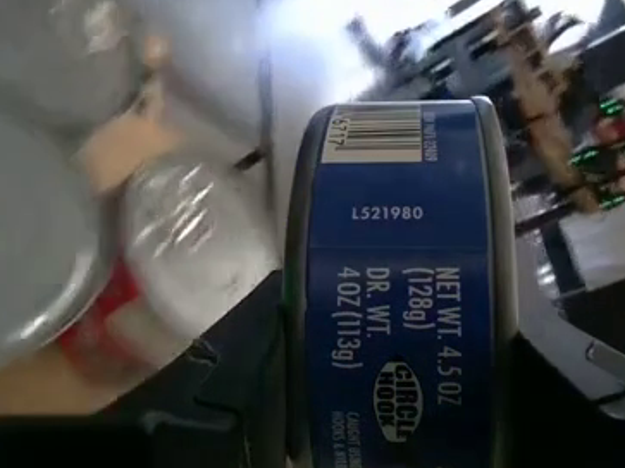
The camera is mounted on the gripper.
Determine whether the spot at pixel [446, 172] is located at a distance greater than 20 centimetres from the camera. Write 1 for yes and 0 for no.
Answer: 0
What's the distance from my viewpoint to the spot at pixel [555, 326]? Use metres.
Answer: Its depth is about 0.08 metres.
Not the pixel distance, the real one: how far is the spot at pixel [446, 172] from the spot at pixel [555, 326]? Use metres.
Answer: approx 0.03 metres
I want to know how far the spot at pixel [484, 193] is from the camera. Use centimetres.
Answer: 8 centimetres, roughly.
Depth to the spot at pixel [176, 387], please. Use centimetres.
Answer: It's roughly 7 centimetres from the lens.
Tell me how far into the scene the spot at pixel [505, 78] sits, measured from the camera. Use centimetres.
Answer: About 344 centimetres.
